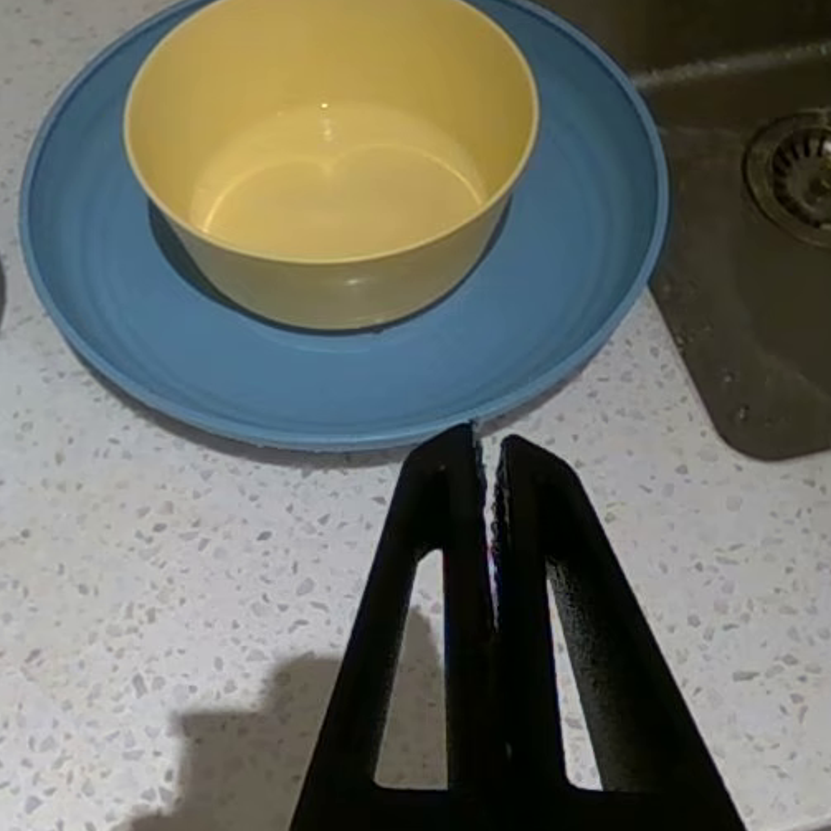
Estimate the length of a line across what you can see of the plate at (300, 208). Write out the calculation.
True size: about 20.2 cm
Edge pixels: (20, 208), (666, 208)
Apparent size = 666 - 20 = 646 px
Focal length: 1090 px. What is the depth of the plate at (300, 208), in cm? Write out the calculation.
Distance = focal length * true size / apparent size = 1090 * 20.2 / 646 = 34.1 cm
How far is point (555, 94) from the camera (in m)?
0.372
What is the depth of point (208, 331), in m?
0.347
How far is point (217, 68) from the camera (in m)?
0.370
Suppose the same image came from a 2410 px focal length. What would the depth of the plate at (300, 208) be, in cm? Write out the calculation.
Distance = focal length * true size / apparent size = 2410 * 20.2 / 646 = 75.4 cm
